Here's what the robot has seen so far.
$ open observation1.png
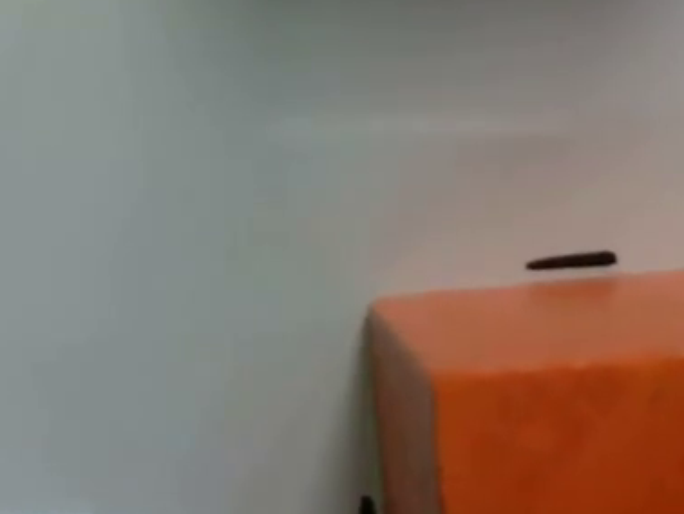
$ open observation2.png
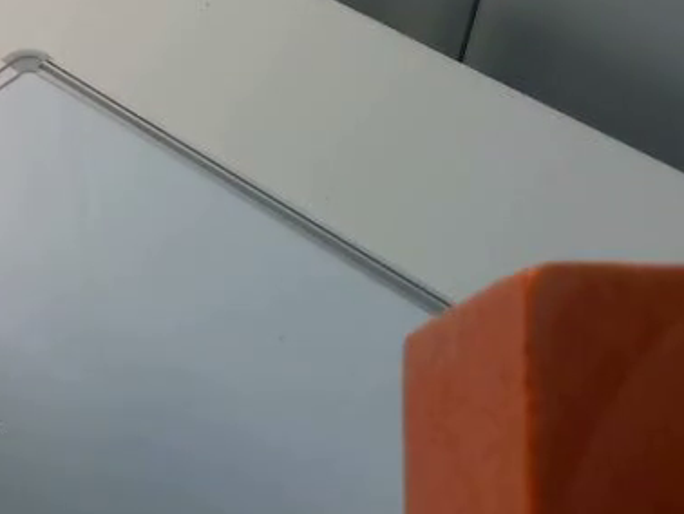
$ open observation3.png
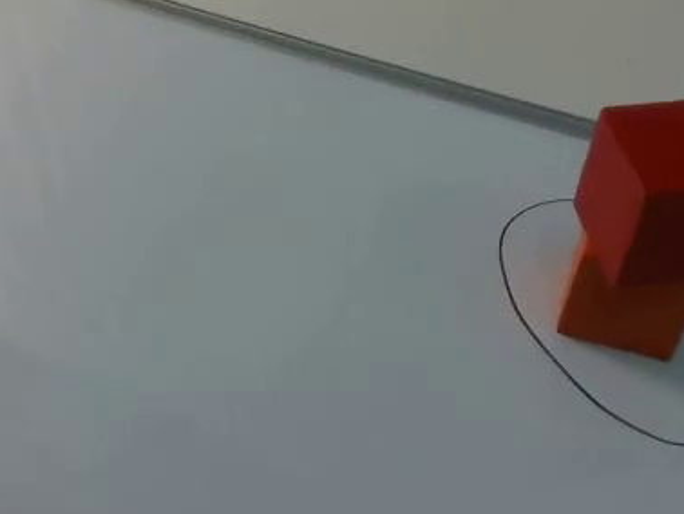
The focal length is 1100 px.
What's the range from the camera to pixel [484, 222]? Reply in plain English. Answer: Roughly 54.8 centimetres from the viewpoint.
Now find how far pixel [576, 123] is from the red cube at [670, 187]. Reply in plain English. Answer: Somewhere around 19.8 centimetres.
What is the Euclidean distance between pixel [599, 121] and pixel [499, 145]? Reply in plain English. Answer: The distance is about 14.5 centimetres.
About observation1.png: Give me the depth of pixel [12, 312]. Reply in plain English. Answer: Its depth is about 13.0 centimetres.
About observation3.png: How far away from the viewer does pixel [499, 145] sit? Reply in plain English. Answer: The camera is 59.0 centimetres from pixel [499, 145].
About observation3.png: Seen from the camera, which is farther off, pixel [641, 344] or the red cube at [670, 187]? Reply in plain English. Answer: The more distant is pixel [641, 344].
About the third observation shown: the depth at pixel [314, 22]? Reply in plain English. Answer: Close to 67.7 centimetres.
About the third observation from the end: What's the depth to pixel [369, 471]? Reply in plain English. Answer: Looks like 13.6 centimetres.
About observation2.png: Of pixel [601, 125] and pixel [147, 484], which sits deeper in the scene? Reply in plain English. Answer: Pixel [601, 125] is further.
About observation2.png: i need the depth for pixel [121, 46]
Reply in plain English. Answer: Close to 75.9 centimetres.
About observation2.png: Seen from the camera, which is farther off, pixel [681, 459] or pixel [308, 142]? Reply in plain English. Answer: That would be pixel [308, 142].
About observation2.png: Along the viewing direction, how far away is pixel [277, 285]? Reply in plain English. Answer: Around 63.3 centimetres.
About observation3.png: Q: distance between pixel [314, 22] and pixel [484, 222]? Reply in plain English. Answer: Roughly 19.9 centimetres.
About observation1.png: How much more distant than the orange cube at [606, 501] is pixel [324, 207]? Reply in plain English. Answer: Close to 5.1 centimetres.
